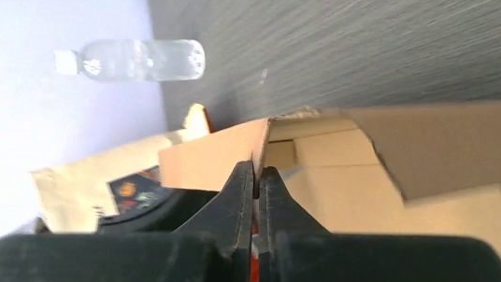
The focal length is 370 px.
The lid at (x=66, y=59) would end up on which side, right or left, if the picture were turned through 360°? left
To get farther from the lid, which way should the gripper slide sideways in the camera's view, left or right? right
